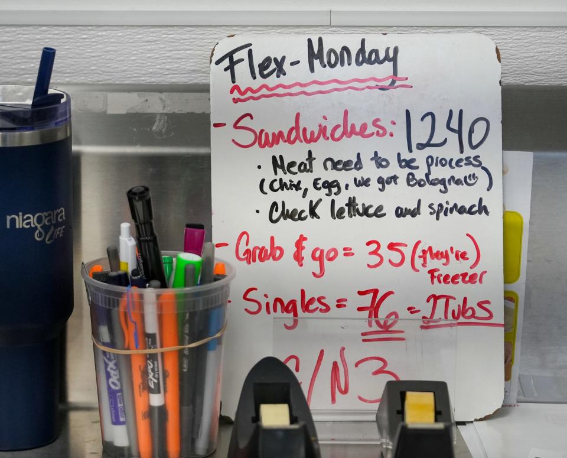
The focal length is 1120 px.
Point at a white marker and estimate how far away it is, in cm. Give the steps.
Location: (127, 249)
Endpoints: (124, 223), (129, 275)
Span in pixels = √((129 - 124)² + (275 - 223)²) = 52 px
Actual span ≈ 4.0 cm
Distance = focal length · actual span / span in pixels = 1120 · 4.0 / 52 = 86.2 cm
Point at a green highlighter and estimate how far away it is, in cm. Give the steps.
Location: (181, 279)
Endpoints: (179, 334), (189, 253)
Span in pixels = √((189 - 179)² + (334 - 253)²) = 82 px
Actual span ≈ 6.1 cm
Distance = focal length · actual span / span in pixels = 1120 · 6.1 / 82 = 83.3 cm
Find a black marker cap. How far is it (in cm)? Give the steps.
Location: (140, 204)
Endpoints: (136, 186), (144, 222)
Span in pixels = √((144 - 136)² + (222 - 186)²) = 37 px
Actual span ≈ 2.7 cm
Distance = focal length · actual span / span in pixels = 1120 · 2.7 / 37 = 81.7 cm
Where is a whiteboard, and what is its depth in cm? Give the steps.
Location: (361, 194)
Endpoints: (302, 37), (456, 418)
Span in pixels = √((456 - 302)² + (418 - 37)²) = 411 px
Actual span ≈ 33.5 cm
Distance = focal length · actual span / span in pixels = 1120 · 33.5 / 411 = 91.3 cm
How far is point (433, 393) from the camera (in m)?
0.827
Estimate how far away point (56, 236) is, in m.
0.855
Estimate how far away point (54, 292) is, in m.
0.858
